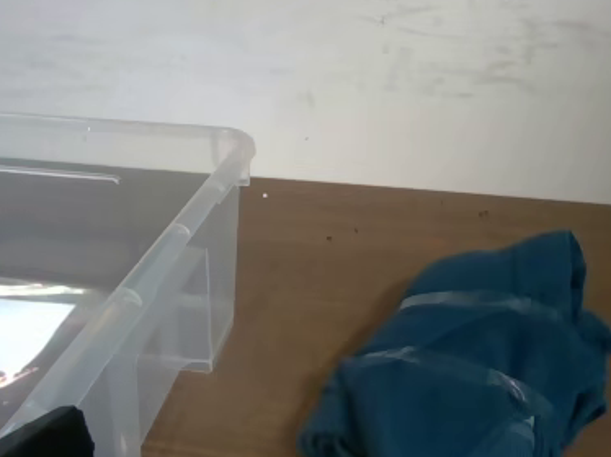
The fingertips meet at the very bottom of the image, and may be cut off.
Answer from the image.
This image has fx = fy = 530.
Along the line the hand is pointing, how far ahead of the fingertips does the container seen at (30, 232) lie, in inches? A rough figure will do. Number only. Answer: 11
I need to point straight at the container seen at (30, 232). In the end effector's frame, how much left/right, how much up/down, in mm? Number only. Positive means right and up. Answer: -237, -87
